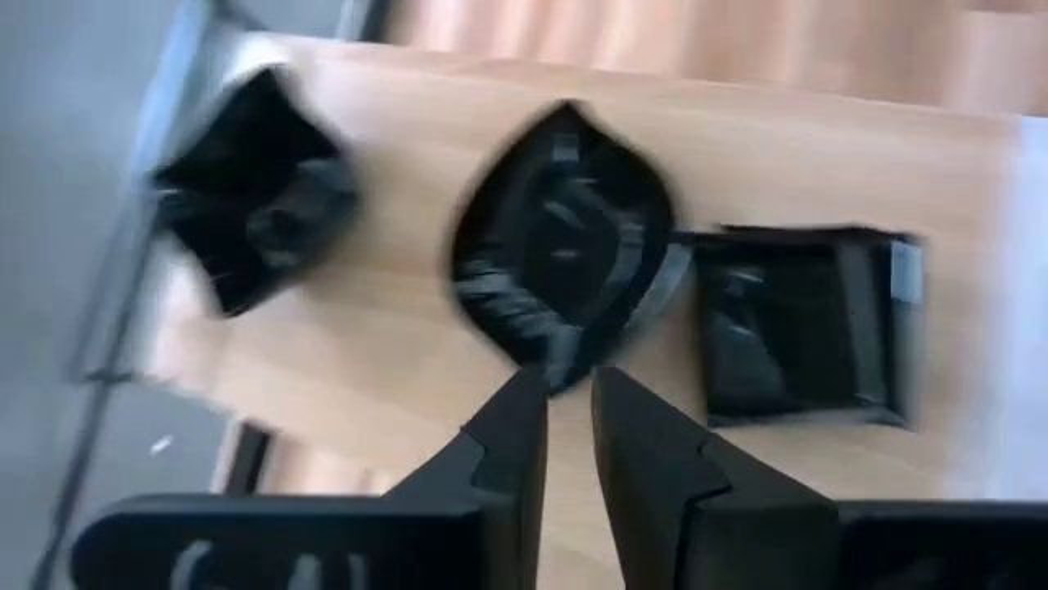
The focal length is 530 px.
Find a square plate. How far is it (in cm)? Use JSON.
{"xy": [799, 322], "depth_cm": 17.6}
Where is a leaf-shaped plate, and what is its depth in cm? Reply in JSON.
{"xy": [564, 246], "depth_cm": 21.6}
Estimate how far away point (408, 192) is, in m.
0.25
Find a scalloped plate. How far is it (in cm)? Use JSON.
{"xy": [254, 186], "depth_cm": 25.2}
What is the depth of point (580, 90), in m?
0.23
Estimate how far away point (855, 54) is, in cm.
34.1
